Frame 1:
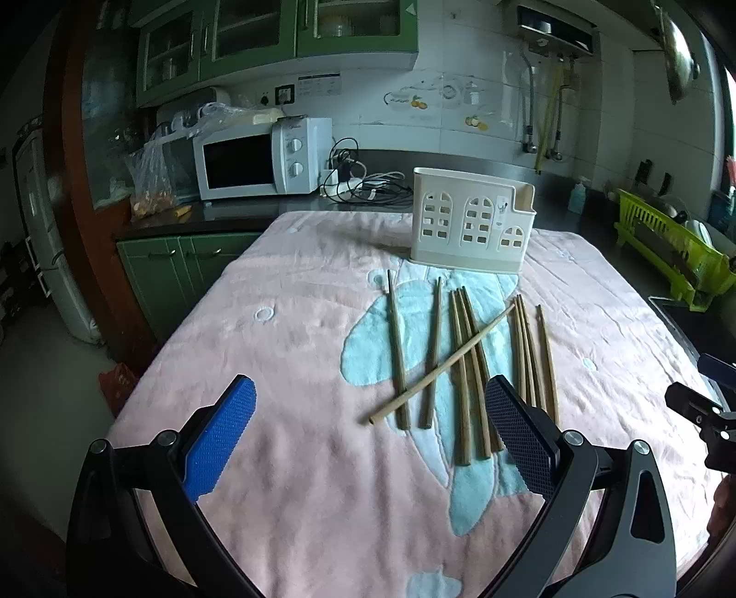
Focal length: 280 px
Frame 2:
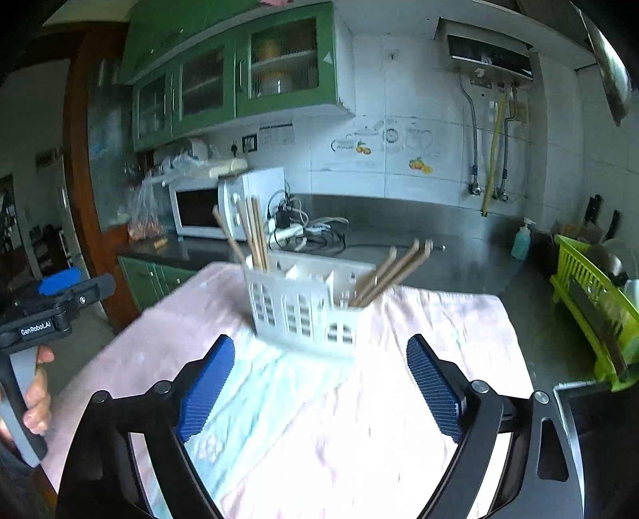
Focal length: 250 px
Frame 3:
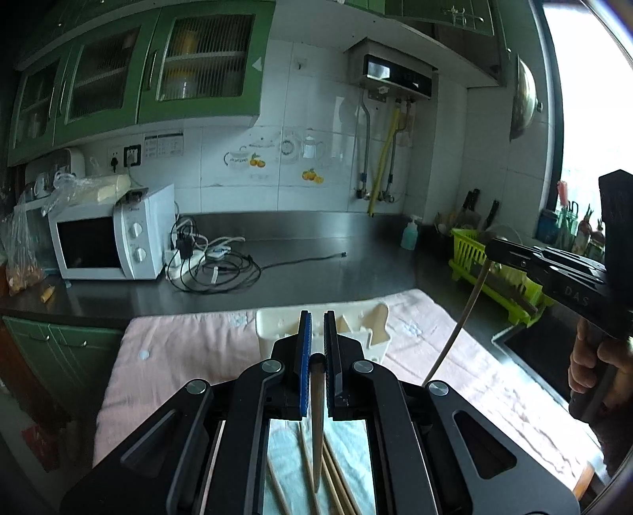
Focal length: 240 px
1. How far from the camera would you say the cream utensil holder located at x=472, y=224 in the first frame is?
It's roughly 39.2 cm from the lens.
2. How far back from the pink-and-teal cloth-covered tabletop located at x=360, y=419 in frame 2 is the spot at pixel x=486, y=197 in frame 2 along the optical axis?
That's about 54.7 cm.
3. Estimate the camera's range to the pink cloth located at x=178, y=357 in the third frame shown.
Close to 37.3 cm.
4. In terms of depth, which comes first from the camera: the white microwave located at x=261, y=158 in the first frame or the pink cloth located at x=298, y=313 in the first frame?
Looks like the pink cloth.
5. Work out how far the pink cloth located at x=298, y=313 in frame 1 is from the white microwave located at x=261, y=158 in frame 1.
Estimated: 66.9 cm.
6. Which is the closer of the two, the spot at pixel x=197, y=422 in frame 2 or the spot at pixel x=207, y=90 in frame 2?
Closer: the spot at pixel x=197, y=422 in frame 2
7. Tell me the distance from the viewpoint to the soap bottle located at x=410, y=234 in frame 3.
It's roughly 106.9 cm from the lens.
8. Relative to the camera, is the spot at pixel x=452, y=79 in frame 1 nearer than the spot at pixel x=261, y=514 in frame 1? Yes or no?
No.
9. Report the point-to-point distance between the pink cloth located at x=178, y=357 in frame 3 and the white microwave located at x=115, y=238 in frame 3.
Looks like 40.8 cm.
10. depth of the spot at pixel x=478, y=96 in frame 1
The spot at pixel x=478, y=96 in frame 1 sits about 87.1 cm away.
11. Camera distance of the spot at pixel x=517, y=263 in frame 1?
Depth: 41.4 cm.
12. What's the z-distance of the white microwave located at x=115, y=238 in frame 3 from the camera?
Looks like 50.3 cm.
